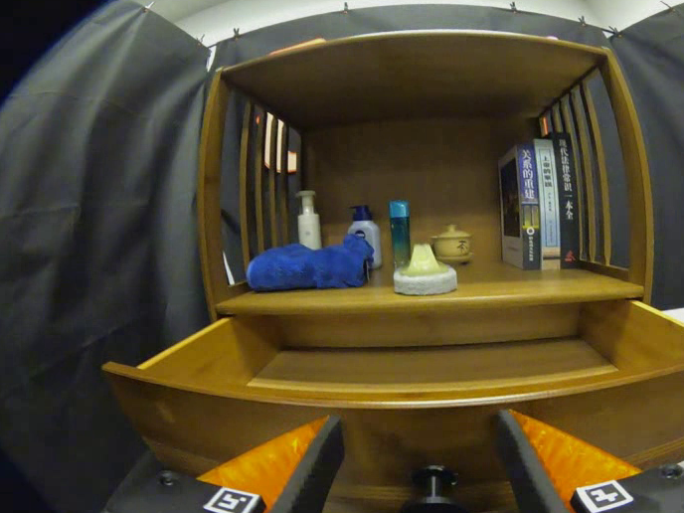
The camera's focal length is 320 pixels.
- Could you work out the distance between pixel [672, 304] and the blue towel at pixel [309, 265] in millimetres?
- 1497 millimetres
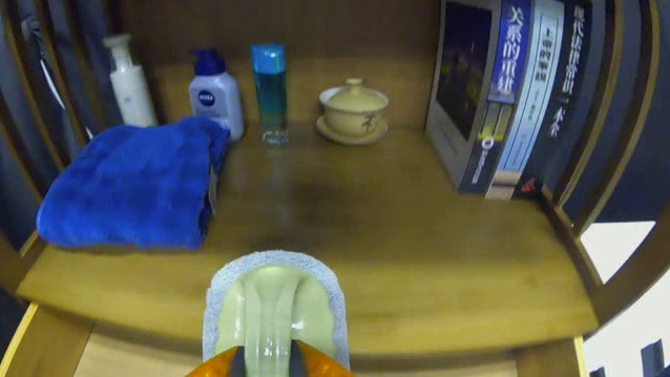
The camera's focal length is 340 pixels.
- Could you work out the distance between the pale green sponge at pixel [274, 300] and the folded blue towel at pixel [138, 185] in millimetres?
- 194 millimetres
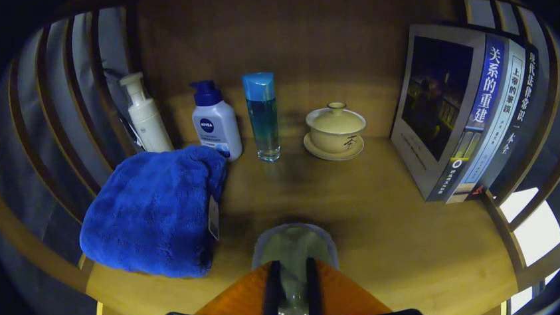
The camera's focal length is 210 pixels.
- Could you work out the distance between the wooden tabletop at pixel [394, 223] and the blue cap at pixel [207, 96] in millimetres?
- 285 millimetres
